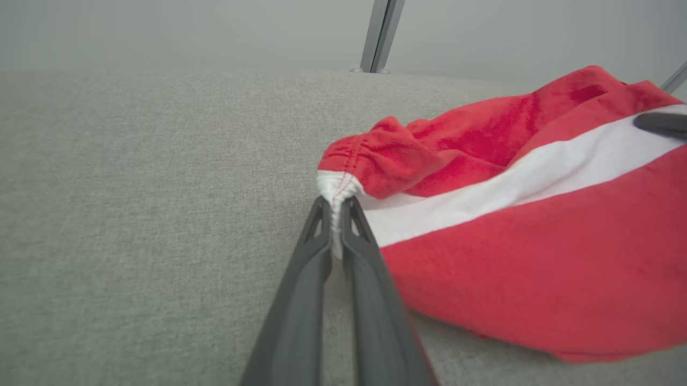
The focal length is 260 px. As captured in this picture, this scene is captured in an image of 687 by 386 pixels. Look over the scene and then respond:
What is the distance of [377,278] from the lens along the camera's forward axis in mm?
68

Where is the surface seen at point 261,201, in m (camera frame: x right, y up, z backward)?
(-0.049, -0.010, -0.158)

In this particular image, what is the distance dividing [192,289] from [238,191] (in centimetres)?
6.1

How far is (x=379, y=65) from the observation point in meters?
0.62

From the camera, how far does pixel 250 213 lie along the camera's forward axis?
15.2cm

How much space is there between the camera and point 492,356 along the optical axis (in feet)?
0.40

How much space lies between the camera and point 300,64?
0.57m

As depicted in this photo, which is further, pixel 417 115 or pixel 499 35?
pixel 499 35

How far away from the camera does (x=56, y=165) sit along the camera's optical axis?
0.516 feet

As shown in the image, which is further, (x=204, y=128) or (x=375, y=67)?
(x=375, y=67)

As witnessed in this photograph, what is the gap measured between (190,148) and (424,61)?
620 mm

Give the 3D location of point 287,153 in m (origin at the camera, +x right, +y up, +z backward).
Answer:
(-0.039, 0.023, -0.190)

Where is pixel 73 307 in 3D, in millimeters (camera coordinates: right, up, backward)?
(-116, -53, -108)

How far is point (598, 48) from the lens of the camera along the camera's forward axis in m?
0.70

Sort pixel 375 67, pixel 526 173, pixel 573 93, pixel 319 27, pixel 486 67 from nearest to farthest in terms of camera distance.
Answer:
pixel 526 173 < pixel 573 93 < pixel 319 27 < pixel 375 67 < pixel 486 67

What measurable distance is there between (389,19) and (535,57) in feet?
1.44

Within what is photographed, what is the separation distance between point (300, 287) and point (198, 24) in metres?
0.59

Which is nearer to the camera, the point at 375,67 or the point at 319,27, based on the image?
the point at 319,27

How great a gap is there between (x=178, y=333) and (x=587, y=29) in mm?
1010

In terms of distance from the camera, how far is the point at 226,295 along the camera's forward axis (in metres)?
0.12

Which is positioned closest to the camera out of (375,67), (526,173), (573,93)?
(526,173)

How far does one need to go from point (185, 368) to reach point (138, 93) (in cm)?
22.7

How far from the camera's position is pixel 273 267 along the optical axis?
0.13 metres
